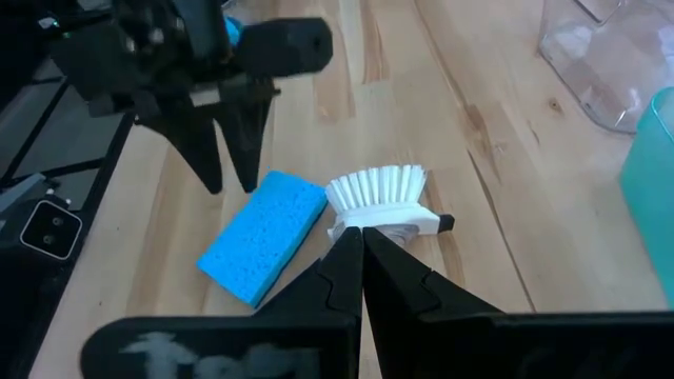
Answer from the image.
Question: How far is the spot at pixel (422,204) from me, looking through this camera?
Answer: 269 millimeters

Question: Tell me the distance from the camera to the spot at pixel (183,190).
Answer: 336 millimeters

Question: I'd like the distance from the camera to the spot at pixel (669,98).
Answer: 200 millimeters

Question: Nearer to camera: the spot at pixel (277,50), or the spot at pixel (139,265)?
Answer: the spot at pixel (277,50)

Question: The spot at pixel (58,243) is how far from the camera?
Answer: 299 millimeters

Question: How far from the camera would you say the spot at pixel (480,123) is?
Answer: 304 millimeters

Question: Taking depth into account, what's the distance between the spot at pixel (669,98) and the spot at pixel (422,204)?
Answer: 160 millimeters

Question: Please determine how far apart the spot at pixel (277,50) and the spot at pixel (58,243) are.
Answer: 269 millimeters

